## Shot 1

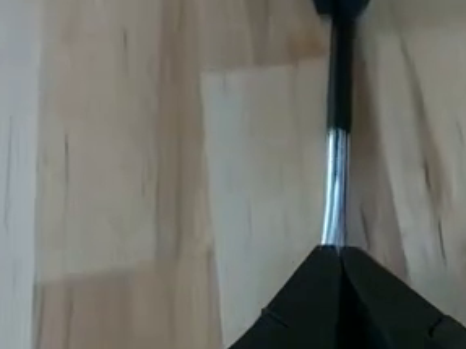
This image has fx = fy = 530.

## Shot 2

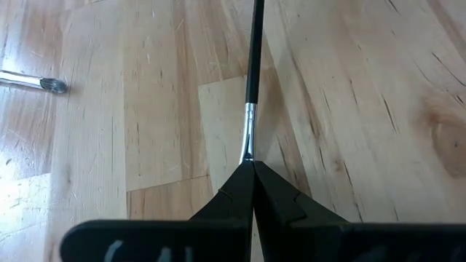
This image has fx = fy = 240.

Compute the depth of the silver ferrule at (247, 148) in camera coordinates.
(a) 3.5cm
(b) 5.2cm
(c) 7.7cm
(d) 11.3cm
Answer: (d) 11.3cm
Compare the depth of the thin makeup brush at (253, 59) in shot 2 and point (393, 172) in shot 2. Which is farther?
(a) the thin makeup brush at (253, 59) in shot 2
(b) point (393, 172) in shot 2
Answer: (a) the thin makeup brush at (253, 59) in shot 2
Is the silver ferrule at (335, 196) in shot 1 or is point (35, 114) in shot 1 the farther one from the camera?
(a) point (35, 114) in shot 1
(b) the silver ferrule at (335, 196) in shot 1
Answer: (a) point (35, 114) in shot 1
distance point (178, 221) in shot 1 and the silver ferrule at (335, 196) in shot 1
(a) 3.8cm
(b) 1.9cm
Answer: (a) 3.8cm
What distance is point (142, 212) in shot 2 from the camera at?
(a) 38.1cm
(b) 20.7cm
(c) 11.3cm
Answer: (c) 11.3cm
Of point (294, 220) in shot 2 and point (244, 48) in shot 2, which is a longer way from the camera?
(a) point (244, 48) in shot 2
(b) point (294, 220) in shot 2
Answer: (a) point (244, 48) in shot 2
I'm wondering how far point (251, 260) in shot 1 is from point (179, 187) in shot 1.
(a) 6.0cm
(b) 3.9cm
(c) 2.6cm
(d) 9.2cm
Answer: (c) 2.6cm
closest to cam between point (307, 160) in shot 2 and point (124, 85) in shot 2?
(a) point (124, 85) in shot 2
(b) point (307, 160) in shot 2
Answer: (b) point (307, 160) in shot 2
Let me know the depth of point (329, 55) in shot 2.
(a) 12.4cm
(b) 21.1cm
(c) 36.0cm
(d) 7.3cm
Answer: (a) 12.4cm
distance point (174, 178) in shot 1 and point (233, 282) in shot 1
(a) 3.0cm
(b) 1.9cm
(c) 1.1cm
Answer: (a) 3.0cm
